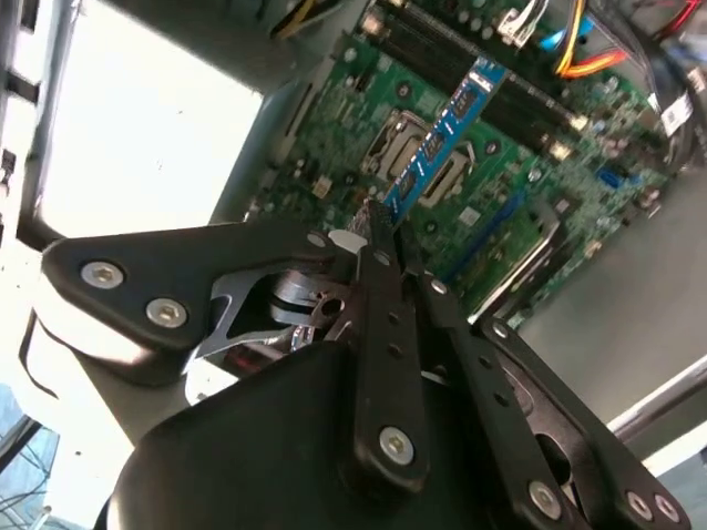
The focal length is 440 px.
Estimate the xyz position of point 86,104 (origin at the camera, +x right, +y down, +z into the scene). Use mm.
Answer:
(-113, -68, 183)

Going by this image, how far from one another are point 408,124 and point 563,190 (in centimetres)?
12.6

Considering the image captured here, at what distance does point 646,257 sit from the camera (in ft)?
0.99

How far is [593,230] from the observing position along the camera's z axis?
1.108 feet

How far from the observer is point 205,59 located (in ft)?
0.57

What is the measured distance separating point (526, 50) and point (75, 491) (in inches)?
92.93

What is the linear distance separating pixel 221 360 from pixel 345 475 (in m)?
0.20

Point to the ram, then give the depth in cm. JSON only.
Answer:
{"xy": [449, 139], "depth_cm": 15.1}

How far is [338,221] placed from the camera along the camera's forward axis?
14.11 inches

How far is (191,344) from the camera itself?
7.2 centimetres

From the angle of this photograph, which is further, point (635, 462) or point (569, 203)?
point (569, 203)

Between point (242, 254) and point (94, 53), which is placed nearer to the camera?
point (242, 254)

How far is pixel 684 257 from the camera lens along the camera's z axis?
274 millimetres

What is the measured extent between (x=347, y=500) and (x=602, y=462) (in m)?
0.06

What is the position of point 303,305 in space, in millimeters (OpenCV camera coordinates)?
(-14, 11, 118)

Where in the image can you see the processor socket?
(410, 141)

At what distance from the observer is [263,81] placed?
0.19 metres

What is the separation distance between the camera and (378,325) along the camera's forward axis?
0.305ft
